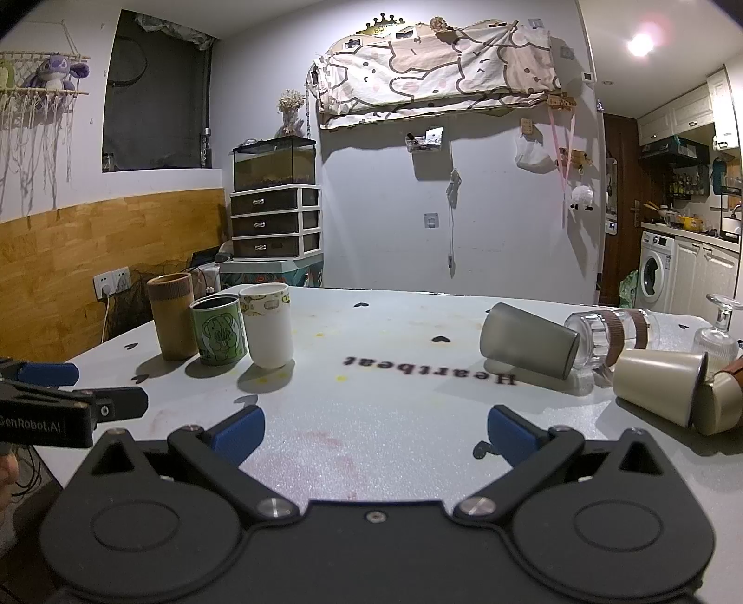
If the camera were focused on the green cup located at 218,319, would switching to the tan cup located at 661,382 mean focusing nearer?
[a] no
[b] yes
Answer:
b
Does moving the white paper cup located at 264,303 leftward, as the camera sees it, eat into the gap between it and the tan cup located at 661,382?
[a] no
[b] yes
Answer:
a
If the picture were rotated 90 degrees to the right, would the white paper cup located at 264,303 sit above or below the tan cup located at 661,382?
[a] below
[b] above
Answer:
b
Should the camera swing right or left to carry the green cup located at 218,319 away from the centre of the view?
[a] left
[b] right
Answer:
b
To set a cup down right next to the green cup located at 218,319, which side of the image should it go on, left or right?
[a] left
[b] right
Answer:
a
